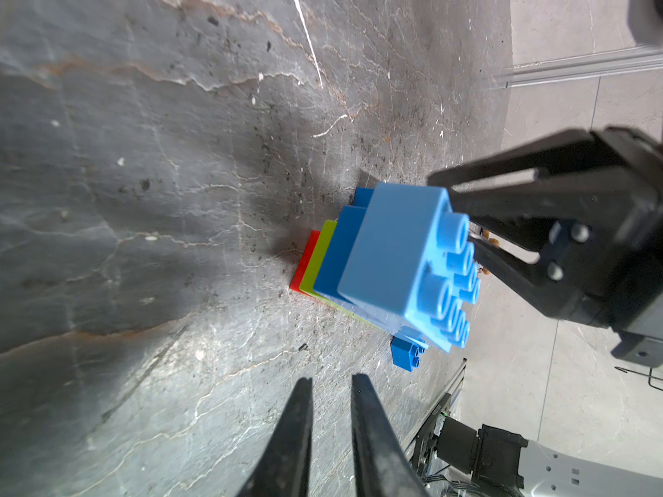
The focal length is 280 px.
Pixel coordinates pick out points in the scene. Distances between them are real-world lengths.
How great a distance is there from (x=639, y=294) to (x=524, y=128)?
781 mm

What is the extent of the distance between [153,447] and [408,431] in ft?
1.19

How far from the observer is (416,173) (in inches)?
10.06

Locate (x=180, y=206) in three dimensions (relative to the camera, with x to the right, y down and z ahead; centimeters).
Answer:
(-5.0, -1.3, 9.2)

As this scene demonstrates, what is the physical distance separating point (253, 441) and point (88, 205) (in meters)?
0.12

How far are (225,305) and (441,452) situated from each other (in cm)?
51.0

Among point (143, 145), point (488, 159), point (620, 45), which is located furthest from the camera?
point (620, 45)

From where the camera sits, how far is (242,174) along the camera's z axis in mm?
109

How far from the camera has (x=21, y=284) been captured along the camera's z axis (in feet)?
0.22

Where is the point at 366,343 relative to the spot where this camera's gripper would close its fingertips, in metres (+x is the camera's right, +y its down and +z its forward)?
(0.028, 0.024, 0.130)

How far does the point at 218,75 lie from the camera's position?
9.5 cm

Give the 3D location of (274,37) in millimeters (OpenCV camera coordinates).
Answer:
(-23, -80, 109)

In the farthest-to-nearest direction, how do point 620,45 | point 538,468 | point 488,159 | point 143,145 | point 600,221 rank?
point 620,45
point 538,468
point 488,159
point 600,221
point 143,145

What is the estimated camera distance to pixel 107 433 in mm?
87

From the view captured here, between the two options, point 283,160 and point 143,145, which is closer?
point 143,145

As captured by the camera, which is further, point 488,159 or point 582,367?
point 582,367

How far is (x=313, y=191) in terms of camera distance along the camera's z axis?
0.475 feet

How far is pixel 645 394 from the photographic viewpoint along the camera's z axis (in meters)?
0.57

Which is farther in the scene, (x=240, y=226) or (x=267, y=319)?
(x=267, y=319)

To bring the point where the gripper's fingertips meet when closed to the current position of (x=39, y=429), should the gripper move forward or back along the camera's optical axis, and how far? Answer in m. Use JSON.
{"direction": "back", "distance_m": 0.023}

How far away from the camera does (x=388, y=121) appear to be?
198 mm

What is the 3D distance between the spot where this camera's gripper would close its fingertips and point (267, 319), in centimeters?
5.0

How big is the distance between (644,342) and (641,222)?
0.153 feet

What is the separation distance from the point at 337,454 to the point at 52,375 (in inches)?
7.79

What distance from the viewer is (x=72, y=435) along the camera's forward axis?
8.0 centimetres

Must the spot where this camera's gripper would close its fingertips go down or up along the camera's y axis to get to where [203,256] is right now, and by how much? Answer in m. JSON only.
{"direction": "up", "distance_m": 0.044}

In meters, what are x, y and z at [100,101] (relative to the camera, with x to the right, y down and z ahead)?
(-0.060, -0.036, 0.071)
